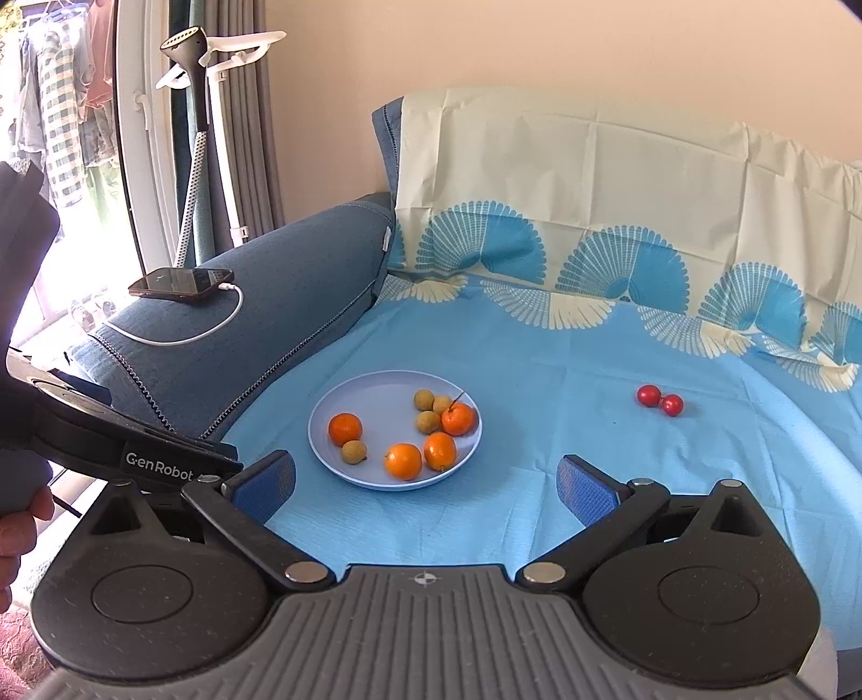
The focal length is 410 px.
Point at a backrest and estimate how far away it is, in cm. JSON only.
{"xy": [620, 178], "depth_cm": 64.3}
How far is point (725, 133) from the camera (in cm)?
52.6
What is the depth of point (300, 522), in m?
0.366
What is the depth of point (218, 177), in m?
0.824
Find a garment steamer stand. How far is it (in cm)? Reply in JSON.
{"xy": [202, 86], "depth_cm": 64.3}
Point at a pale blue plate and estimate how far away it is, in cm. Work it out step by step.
Pixel: (372, 399)
Opposite edges: (307, 431), (481, 431)
Span in the image = 481 − 307 = 174 px
Physical span ≈ 20.0 cm
Distance = focal length × physical span / span in the image = 410 × 20.0 / 174 = 47.1 cm
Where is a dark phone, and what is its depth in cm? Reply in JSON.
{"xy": [181, 283], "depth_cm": 44.9}
